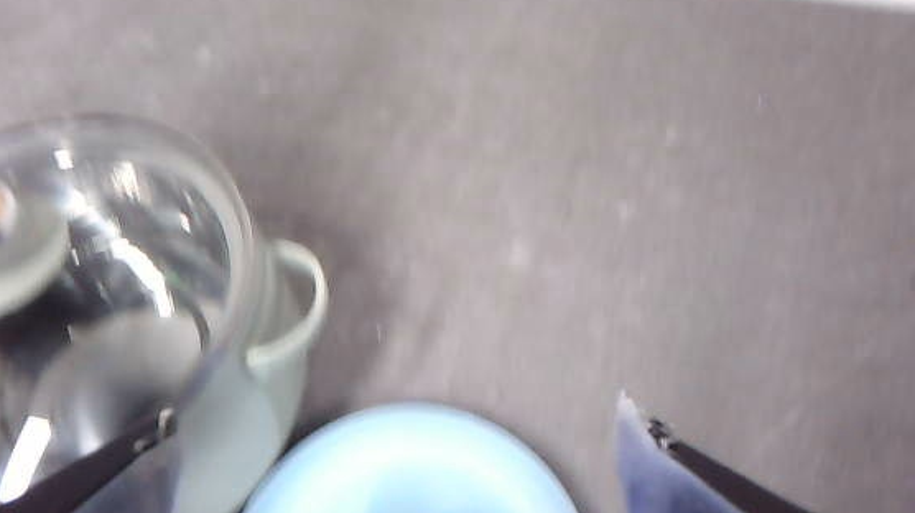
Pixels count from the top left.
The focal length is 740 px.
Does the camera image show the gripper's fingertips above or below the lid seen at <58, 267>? below
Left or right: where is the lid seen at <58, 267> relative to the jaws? left
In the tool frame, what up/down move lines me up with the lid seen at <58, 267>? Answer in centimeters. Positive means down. 4.9
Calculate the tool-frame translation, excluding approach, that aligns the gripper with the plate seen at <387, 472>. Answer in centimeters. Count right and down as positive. -0.9, 18.7
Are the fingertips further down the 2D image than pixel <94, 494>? no
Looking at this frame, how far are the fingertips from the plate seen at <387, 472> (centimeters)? 31.5
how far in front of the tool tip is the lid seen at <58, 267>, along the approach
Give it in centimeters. 22.8
